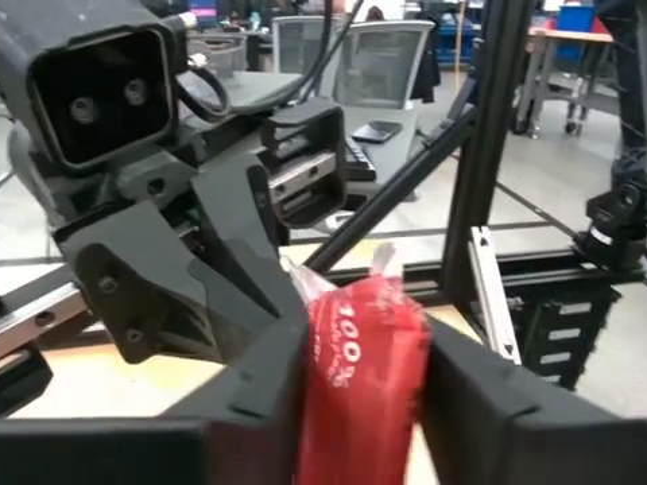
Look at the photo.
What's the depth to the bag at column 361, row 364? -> Looks like 84 mm.
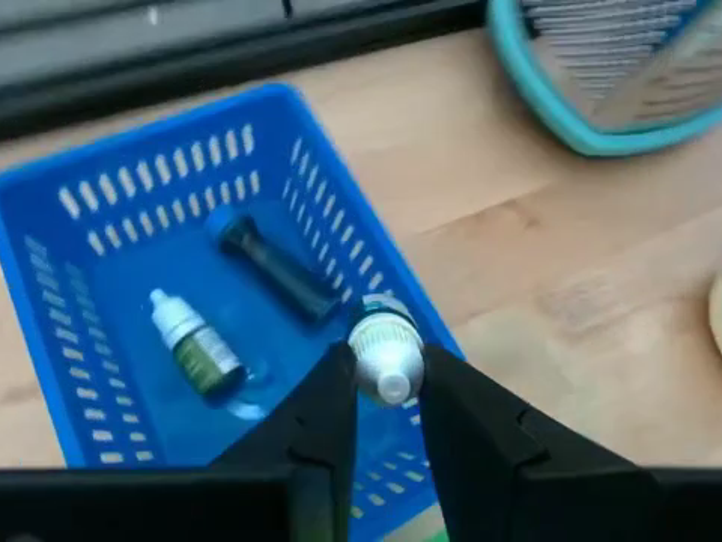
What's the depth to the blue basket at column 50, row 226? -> Looks like 172 mm.
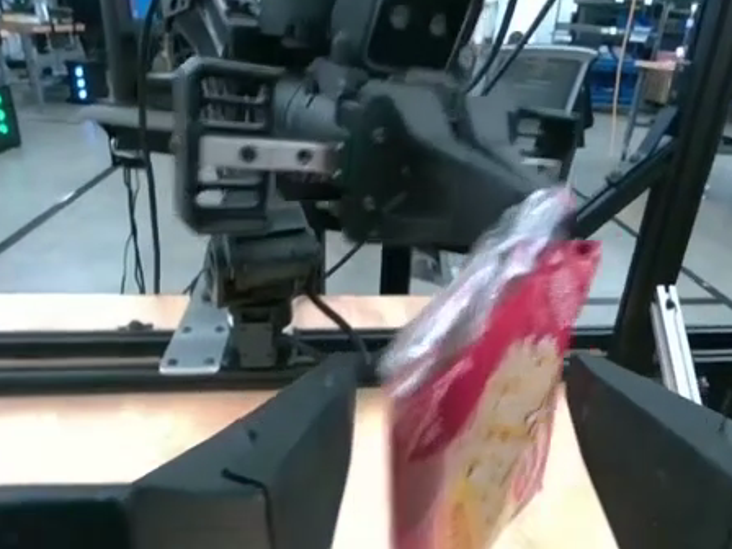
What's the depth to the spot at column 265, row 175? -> Looks like 202 mm.
